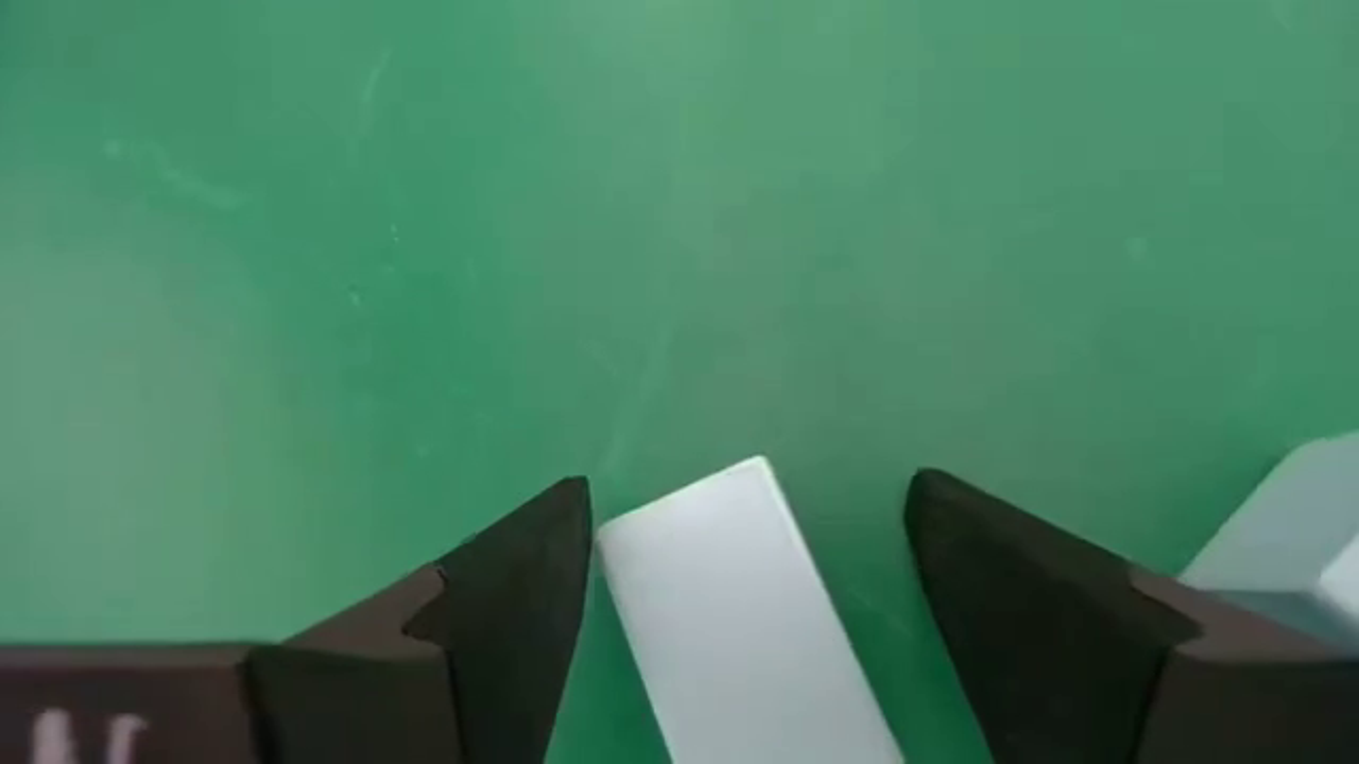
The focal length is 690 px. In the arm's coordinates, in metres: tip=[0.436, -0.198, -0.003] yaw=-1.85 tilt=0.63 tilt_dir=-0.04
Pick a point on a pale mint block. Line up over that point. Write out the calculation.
Pale mint block: at (731, 624)
Where the gripper would land: (748, 502)
Error right in the picture ~ -0.002 m
Error up in the picture ~ -0.018 m
Picture right, in the arm's axes = (cos(yaw), sin(yaw)) = (cos(-1.85), sin(-1.85)) = (-0.276, -0.961)
Picture up, in the arm's axes = (-sin(yaw), cos(yaw)) = (0.961, -0.276)
Move = error right * picture right + error up * picture up = -0.002 * (-0.276, -0.961) + (-0.018) * (0.961, -0.276) = (-0.017, 0.007) m
Goal = tip + move = (0.436, -0.198) + (-0.017, 0.007) = (0.419, -0.191) m
Distance to move = sqrt((-0.017)**2 + 0.007**2) = 0.018 m
Lined up already (within 0.02 m)? 0.018 < 0.02, so yes
